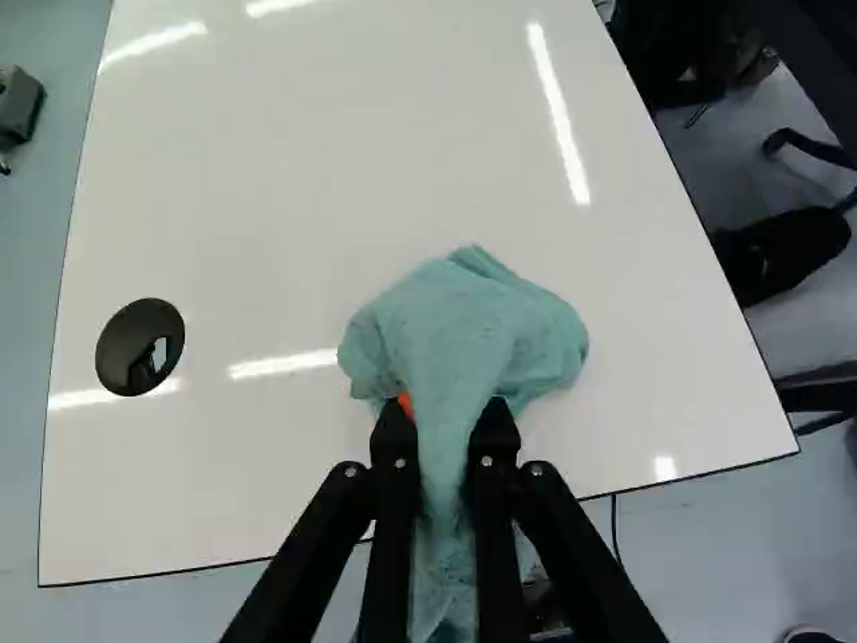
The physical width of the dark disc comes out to 8.7 centimeters.
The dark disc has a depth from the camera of 27.5 centimeters.
